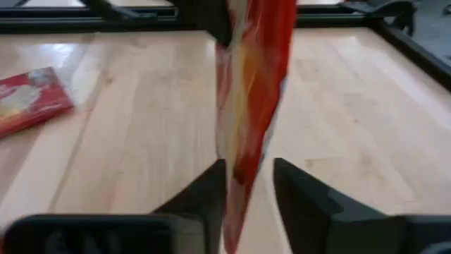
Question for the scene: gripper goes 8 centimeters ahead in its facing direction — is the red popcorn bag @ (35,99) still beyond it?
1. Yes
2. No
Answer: 1. Yes
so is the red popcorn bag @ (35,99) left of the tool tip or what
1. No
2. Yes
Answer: 2. Yes
